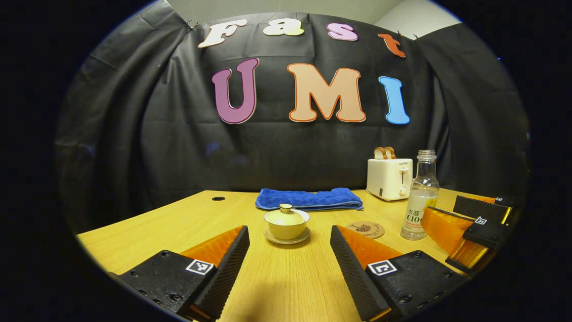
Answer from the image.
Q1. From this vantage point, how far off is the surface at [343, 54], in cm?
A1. about 62.5cm

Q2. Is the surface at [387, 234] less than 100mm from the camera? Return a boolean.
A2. false

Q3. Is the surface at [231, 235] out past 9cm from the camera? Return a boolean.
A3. true

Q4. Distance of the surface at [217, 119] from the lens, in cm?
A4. about 67.4cm

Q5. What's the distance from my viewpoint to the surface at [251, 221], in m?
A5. about 0.381m

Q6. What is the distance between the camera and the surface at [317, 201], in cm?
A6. about 44.8cm

